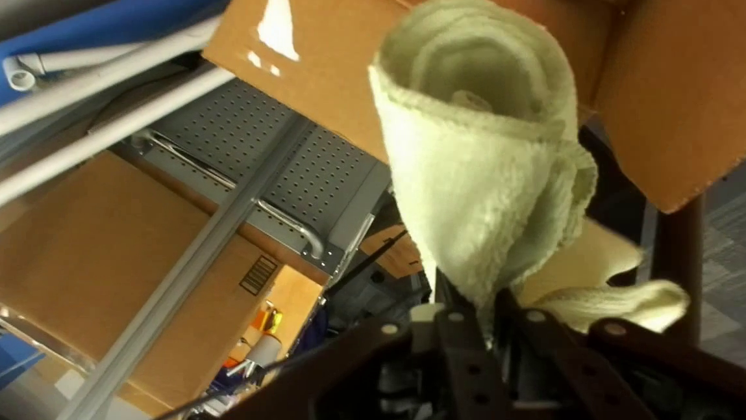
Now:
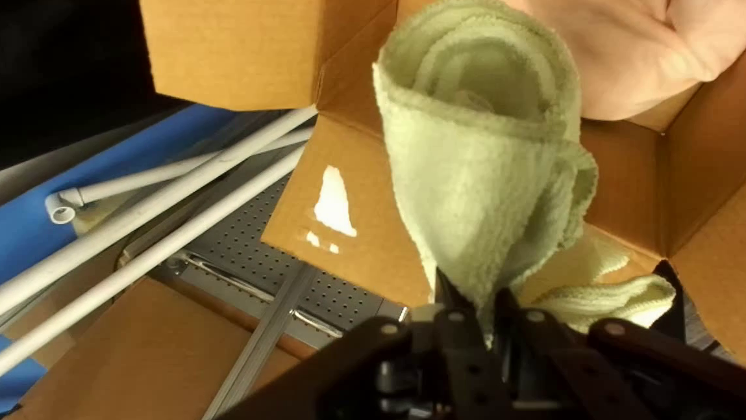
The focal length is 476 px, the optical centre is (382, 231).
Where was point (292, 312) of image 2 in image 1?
[254, 200]
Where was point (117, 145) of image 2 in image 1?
[82, 14]
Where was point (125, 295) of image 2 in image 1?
[84, 168]
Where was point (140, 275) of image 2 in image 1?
[100, 149]
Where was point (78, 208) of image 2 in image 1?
[39, 76]
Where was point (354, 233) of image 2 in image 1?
[297, 57]
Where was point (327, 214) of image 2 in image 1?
[270, 35]
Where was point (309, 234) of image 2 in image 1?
[250, 54]
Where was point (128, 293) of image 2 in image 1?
[87, 166]
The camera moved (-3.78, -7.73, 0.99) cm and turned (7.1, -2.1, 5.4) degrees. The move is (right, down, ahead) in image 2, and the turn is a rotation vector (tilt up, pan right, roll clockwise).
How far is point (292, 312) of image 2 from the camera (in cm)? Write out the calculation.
Match in image 1: (254, 200)
Lens distortion: small
Without the rotation = (254, 200) rotated by (-7.1, 2.1, -5.4) degrees = (273, 270)
Disparity in y = 270 − 312 = -42 px
Pixels from centre = 270 − 231 = 39 px
Depth = (focal length × move down − pixels from centre × move ahead) / disparity = (476 × (-7.73) − 39 × 0.99) / (-42) = (-3679.48 − 38.61) / (-42) = -3718.09 / (-42) = 88.5 cm
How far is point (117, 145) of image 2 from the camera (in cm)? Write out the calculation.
Match in image 1: (82, 14)
Lens distortion: small
Without the rotation = (82, 14) rotated by (-7.1, 2.1, -5.4) degrees = (103, 112)
Disparity in y = 112 − 145 = -33 px
Pixels from centre = 112 − 231 = -119 px
Depth = (focal length × move down − pixels from centre × move ahead) / disparity = (476 × (-7.73) − (-119) × 0.99) / (-33) = (-3679.48 − (-117.81)) / (-33) = -3561.67 / (-33) = 107.9 cm
